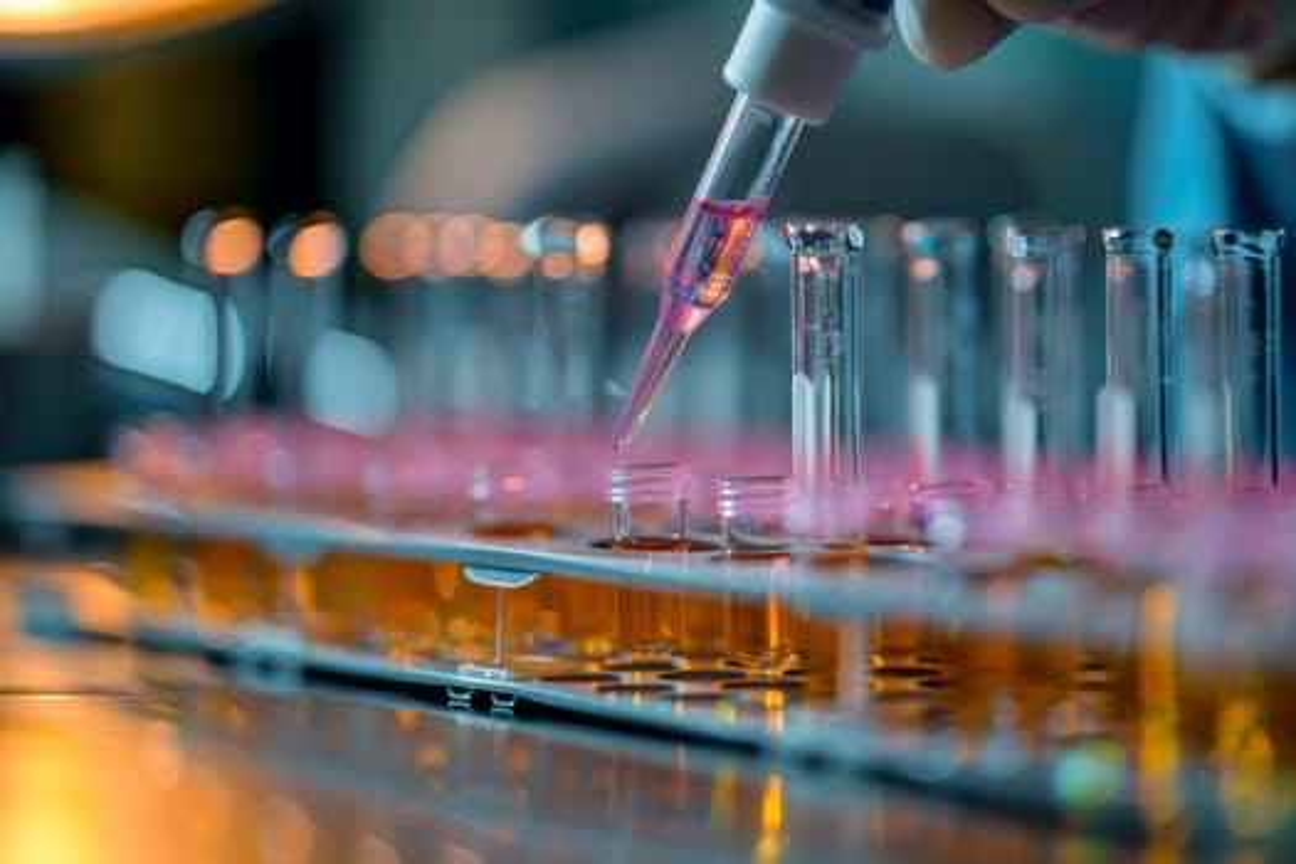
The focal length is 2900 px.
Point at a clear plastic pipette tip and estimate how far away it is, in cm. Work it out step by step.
Position in the image: (650, 378)
Edges: (618, 448), (675, 322)
Span in the image = √((675 − 618)² + (448 − 322)²) = 138 px
Physical span ≈ 2.2 cm
Depth = focal length × physical span / span in the image = 2900 × 2.2 / 138 = 46.2 cm
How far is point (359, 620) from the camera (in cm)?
52.8
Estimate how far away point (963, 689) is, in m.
0.416
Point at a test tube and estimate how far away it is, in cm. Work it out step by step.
Position in the image: (1136, 361)
Edges: (1129, 492), (1139, 228)
Span in the image = √((1139 − 1129)² + (492 − 228)²) = 264 px
Physical span ≈ 4.5 cm
Depth = focal length × physical span / span in the image = 2900 × 4.5 / 264 = 49.4 cm
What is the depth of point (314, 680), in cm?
51.9
